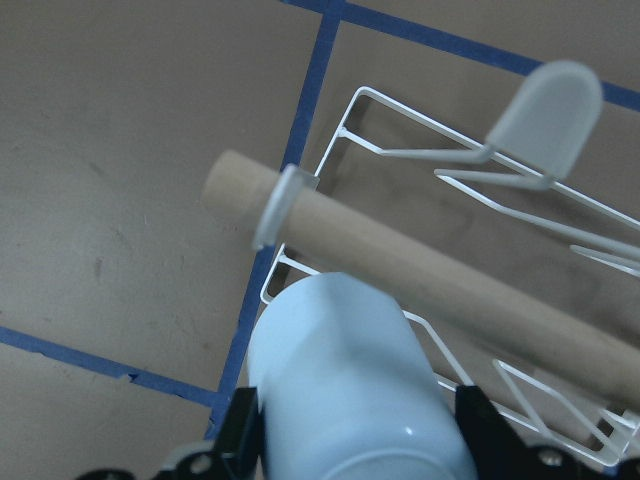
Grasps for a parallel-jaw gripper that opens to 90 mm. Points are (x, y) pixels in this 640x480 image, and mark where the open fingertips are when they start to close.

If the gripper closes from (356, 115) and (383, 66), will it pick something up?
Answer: No

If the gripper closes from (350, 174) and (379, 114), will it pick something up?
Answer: Yes

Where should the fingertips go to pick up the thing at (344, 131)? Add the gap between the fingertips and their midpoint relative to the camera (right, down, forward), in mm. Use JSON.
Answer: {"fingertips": [[349, 166], [377, 119]], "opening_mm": 30, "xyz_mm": [23, -54, 261]}

